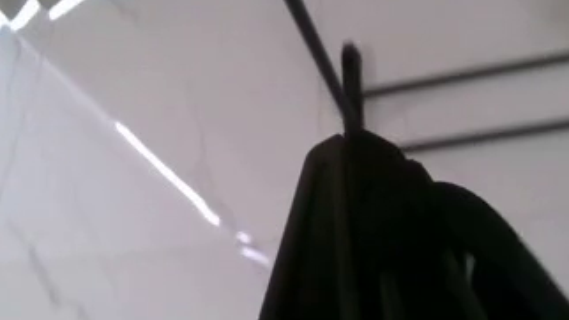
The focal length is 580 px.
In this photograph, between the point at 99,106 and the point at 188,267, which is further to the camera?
the point at 99,106

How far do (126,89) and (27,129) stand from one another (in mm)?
290

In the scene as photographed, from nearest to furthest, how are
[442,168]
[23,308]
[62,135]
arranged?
[442,168] → [23,308] → [62,135]

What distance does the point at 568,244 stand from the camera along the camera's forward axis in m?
0.91

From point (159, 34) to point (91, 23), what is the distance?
24.6 cm

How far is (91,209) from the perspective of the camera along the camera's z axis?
129.1 cm

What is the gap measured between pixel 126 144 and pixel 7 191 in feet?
1.08

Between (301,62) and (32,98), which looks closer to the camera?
(301,62)

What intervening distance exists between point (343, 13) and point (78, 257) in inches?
31.44

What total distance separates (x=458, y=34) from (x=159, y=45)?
733 millimetres

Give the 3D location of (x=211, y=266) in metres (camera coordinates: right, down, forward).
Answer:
(-0.141, 0.206, 1.109)

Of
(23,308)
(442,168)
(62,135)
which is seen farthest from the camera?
(62,135)

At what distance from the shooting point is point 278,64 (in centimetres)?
130.0

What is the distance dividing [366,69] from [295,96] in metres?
0.16

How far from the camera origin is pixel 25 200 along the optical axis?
1370 mm

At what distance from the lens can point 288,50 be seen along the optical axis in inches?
51.52

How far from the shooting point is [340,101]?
1.04 m

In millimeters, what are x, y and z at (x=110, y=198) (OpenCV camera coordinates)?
(-387, 88, 1284)

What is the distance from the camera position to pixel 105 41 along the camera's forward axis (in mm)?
1535

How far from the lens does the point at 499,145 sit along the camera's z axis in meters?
1.03

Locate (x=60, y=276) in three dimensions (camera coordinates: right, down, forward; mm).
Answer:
(-480, 252, 1235)

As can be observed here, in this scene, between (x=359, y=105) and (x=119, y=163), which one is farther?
(x=119, y=163)

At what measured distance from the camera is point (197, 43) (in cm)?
141.8
